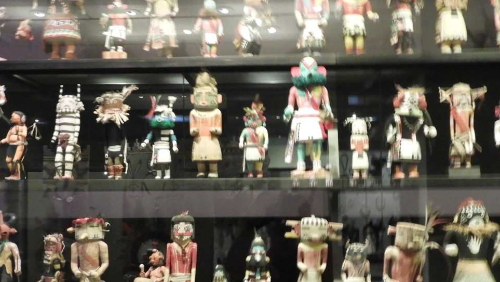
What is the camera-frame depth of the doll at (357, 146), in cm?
160.6
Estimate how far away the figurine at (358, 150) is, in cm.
160.6
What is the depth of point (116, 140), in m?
1.632
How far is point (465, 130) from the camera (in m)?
1.563
